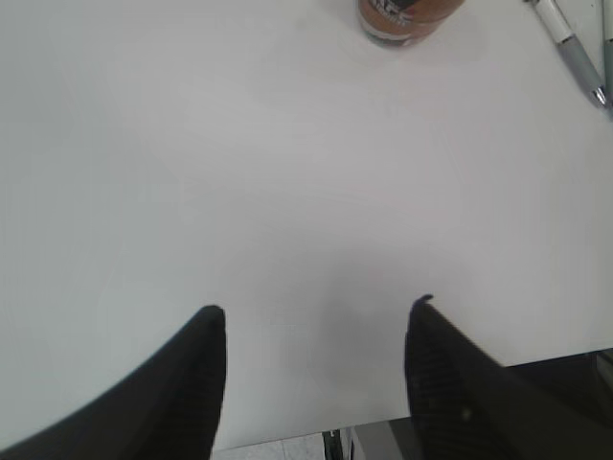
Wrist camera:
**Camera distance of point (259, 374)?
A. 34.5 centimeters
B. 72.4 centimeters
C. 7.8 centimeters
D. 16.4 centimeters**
A

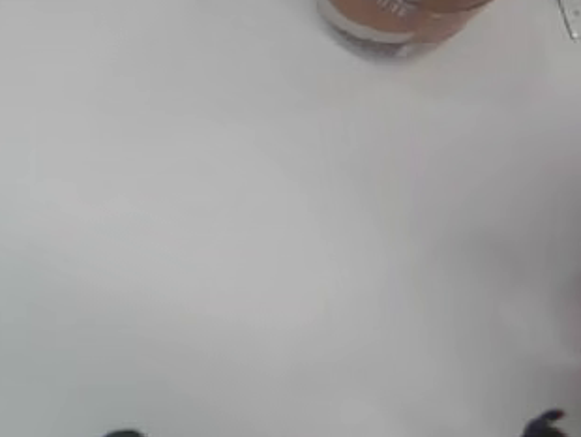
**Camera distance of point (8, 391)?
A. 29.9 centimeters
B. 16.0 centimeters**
A

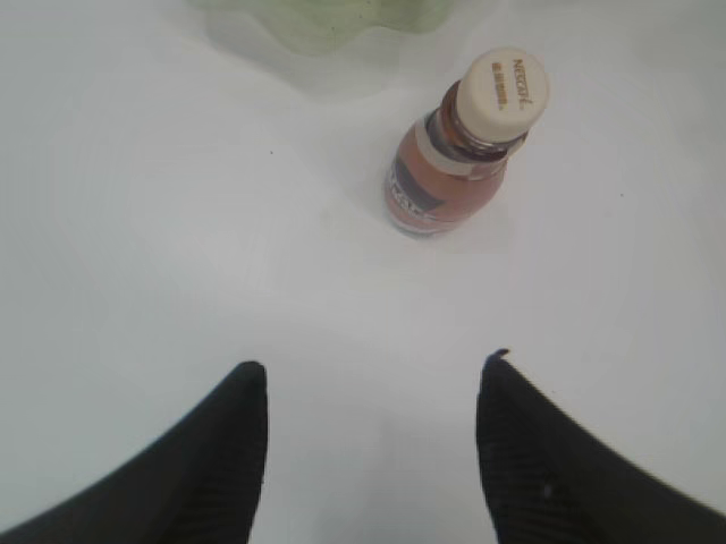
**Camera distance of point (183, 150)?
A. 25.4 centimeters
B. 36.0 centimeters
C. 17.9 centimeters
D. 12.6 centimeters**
B

